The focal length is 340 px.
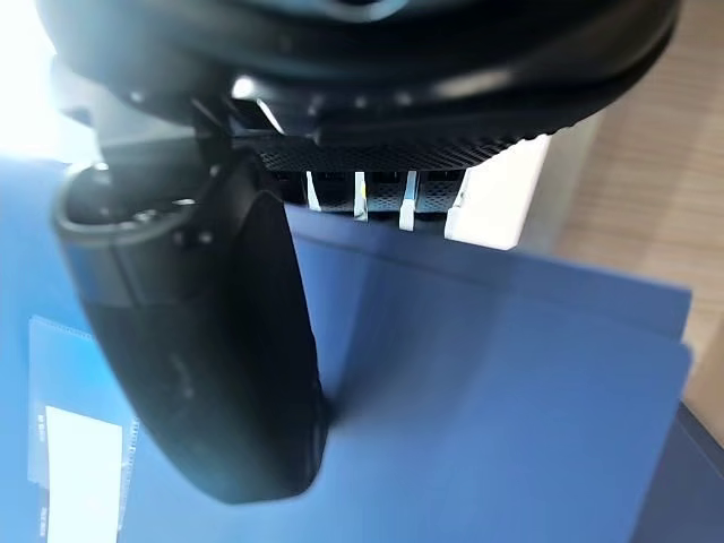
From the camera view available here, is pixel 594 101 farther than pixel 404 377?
No

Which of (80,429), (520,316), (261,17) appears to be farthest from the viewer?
(80,429)

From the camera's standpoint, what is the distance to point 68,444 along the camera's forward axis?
13.1 centimetres

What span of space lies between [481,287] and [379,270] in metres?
0.029

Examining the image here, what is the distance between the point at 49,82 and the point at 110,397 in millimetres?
117

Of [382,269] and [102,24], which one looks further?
[382,269]

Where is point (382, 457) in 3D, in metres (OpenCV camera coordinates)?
(0.005, 0.058, 0.109)

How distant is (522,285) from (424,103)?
2.45 inches

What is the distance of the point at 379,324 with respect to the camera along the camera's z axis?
99 mm

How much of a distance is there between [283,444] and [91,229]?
4.7cm

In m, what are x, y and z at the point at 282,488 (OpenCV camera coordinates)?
(-0.017, 0.041, 0.066)

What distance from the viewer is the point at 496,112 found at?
0.053 m

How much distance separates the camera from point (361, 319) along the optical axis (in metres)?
0.099

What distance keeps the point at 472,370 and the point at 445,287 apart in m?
0.025

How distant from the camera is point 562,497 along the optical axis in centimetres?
10.5

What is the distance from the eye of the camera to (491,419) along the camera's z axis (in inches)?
3.96

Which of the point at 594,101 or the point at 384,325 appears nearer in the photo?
the point at 594,101

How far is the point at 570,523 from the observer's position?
106mm

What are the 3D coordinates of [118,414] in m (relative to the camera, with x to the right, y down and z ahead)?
(-0.092, 0.052, 0.126)

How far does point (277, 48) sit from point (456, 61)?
0.074 feet

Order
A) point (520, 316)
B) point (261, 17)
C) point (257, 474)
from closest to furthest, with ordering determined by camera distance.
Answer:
point (261, 17) → point (257, 474) → point (520, 316)

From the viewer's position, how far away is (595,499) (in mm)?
105

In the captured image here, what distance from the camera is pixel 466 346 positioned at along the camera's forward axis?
9.7 cm
